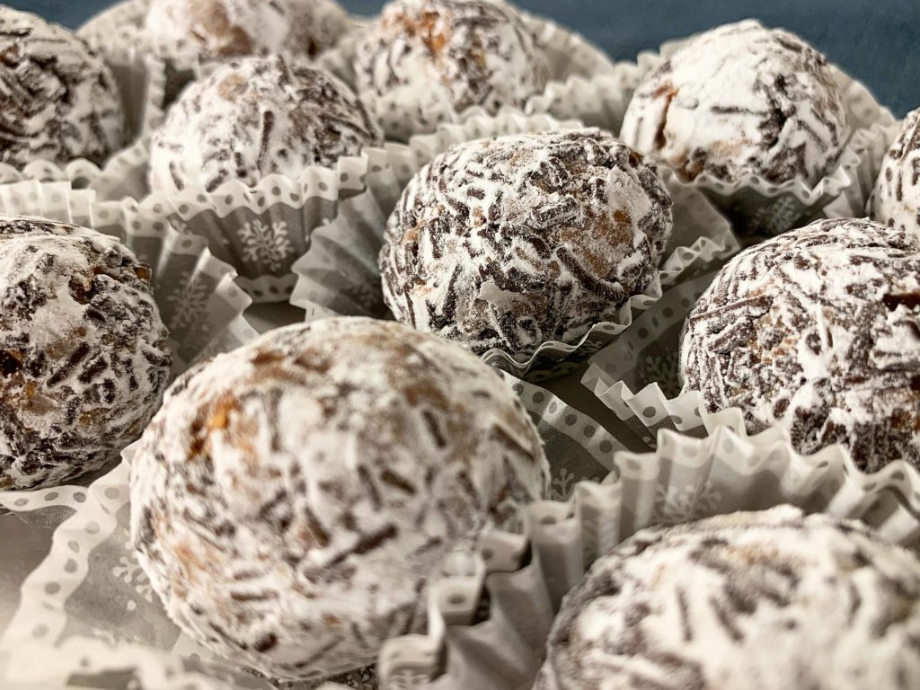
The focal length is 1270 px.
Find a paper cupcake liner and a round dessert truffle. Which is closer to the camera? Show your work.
Paper cupcake liner: at (368, 215), depth: about 16.9 cm
Round dessert truffle: at (322, 488), depth: about 11.1 cm
Comparison: 11.1 < 16.9
Closer: round dessert truffle
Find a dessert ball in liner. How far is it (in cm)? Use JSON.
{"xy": [512, 245], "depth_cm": 14.2}
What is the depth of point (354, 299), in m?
0.170
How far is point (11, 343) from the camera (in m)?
0.133
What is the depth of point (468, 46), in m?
0.181
